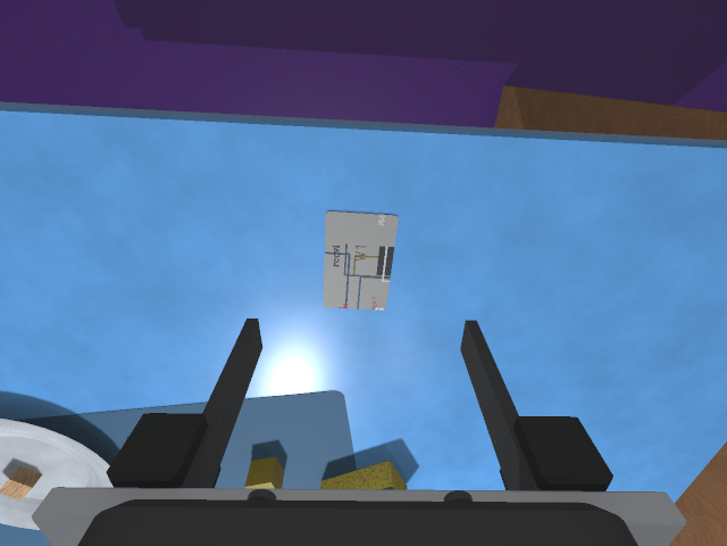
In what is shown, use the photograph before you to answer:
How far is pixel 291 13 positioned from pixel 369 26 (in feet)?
0.69

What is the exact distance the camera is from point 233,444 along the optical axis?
0.39 meters

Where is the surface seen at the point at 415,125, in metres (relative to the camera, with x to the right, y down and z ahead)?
(0.037, -0.104, 0.257)

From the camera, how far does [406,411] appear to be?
37.8 cm

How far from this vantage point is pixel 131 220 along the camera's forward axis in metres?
0.27

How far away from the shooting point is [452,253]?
28.9 centimetres

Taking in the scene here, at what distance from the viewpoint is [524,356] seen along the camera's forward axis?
0.35 meters

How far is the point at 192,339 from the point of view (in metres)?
0.32

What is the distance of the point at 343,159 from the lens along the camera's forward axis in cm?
25.0

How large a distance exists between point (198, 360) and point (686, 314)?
445mm

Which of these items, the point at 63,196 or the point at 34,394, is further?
the point at 34,394

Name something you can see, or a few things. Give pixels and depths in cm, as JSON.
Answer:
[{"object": "plate", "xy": [47, 461], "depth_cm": 39.0}, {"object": "block", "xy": [21, 484], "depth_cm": 38.4}, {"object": "card", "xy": [358, 259], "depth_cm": 28.8}, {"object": "cube", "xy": [265, 474], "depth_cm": 38.9}]

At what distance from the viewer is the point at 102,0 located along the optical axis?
930 mm

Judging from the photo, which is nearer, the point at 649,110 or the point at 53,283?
the point at 53,283

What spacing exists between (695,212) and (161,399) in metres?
0.49

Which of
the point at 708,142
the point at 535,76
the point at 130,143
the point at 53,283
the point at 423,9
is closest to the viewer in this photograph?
the point at 130,143

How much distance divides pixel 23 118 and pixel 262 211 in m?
0.16

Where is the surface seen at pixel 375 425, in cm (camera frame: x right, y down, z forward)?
(1.3, 16.3, 38.8)
